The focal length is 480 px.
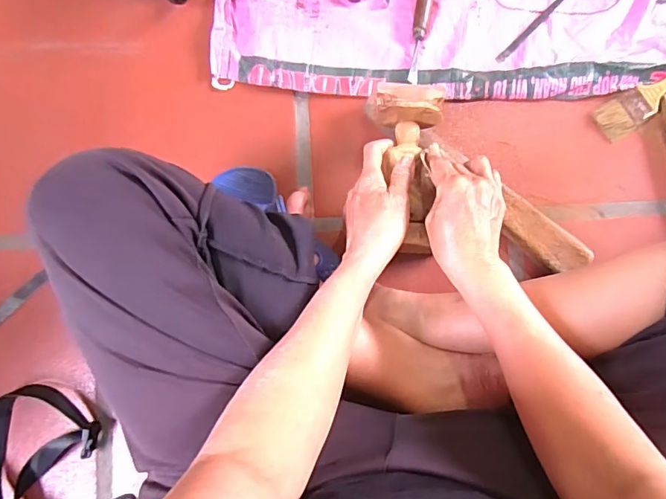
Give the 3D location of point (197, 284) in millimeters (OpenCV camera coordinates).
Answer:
(-107, 30, 404)

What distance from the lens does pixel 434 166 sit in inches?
19.15

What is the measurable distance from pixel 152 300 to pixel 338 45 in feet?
1.364

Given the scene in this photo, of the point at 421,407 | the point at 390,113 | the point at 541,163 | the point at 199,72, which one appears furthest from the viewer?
the point at 199,72

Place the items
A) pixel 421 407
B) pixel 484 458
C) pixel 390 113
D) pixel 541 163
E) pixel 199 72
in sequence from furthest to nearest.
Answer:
pixel 199 72, pixel 541 163, pixel 390 113, pixel 421 407, pixel 484 458

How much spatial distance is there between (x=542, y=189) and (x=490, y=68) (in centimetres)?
17.0

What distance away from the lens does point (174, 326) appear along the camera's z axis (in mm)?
396

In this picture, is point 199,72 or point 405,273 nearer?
point 405,273

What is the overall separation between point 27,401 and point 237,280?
379 mm

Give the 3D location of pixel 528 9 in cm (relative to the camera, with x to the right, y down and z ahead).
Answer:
(25.9, -31.4, 61.8)

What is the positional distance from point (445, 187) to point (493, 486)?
0.277 meters

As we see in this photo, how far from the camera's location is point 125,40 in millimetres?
682

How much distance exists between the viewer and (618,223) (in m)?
0.568

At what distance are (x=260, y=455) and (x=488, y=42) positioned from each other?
22.12 inches

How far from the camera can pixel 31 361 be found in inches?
25.25

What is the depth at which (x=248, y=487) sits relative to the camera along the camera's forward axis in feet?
1.024

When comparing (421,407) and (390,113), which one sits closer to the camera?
(421,407)

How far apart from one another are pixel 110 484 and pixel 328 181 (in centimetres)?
45.4

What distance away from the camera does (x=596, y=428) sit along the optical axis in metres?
0.328

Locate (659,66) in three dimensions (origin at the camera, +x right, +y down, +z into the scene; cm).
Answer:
(42.0, -23.5, 57.8)

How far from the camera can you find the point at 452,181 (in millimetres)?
445

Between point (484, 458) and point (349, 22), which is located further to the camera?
point (349, 22)

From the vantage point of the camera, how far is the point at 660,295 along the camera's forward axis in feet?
1.235
